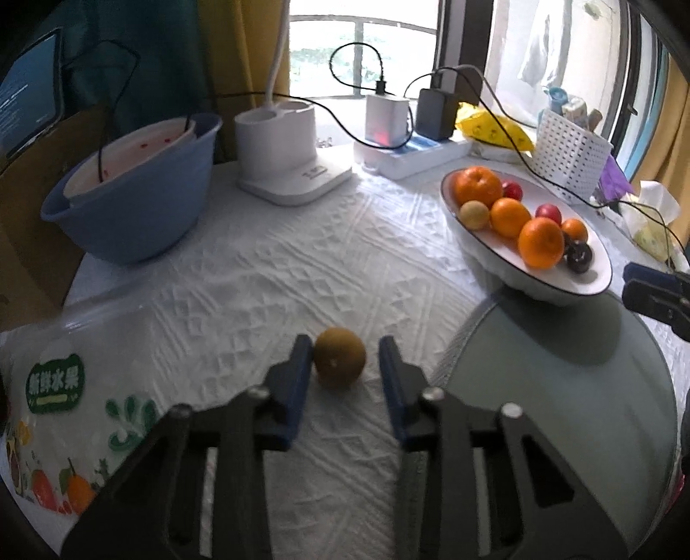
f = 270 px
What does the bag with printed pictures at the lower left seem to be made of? It seems to be made of clear plastic.
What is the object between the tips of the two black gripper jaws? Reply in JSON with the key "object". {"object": "small round brownish-yellow fruit"}
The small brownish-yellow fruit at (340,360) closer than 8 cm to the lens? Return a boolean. False
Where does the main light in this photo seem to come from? It seems to be daylight coming in through the windows at the back.
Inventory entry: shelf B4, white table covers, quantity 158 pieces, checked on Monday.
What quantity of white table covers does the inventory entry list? 158 pieces
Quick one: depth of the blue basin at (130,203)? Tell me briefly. 11.5 cm, roughly.
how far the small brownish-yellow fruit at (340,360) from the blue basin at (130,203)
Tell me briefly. It comes to 15.0 cm.
